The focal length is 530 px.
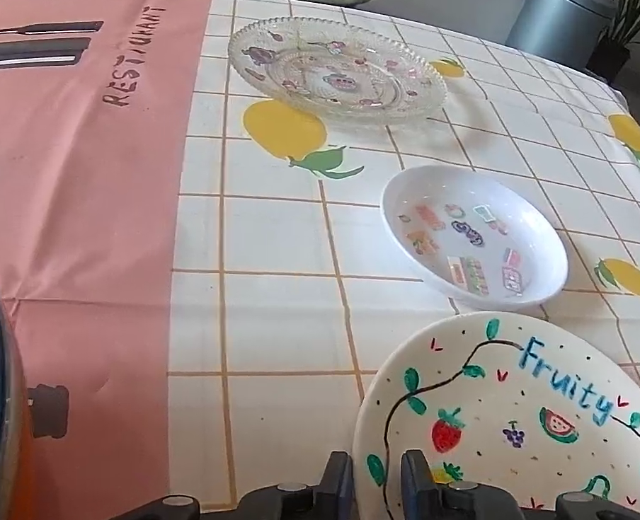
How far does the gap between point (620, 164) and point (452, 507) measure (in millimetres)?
384

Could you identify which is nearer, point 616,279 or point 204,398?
point 204,398

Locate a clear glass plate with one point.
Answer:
(338, 68)

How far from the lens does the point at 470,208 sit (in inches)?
10.82

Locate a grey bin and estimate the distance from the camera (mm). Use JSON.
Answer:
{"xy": [565, 8], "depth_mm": 1217}

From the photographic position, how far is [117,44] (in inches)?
13.12

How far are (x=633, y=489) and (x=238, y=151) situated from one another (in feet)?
0.80

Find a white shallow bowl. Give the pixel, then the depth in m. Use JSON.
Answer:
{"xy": [473, 235], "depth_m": 0.258}

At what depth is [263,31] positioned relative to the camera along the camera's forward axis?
0.35 meters

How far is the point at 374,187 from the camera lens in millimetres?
276

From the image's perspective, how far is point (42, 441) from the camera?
150 millimetres

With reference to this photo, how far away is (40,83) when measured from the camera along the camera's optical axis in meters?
0.29

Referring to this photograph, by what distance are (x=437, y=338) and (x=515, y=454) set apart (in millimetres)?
53

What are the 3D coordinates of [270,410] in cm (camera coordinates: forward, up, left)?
(17.6, -5.1, 1.8)

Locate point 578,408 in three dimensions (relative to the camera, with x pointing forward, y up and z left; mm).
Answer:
(191, -59, -105)

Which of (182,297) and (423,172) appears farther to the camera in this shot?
(423,172)

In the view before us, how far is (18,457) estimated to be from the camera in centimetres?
8.8

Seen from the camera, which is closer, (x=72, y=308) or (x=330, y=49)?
(x=72, y=308)

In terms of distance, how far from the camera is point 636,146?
0.42 metres

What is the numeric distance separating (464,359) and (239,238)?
108mm
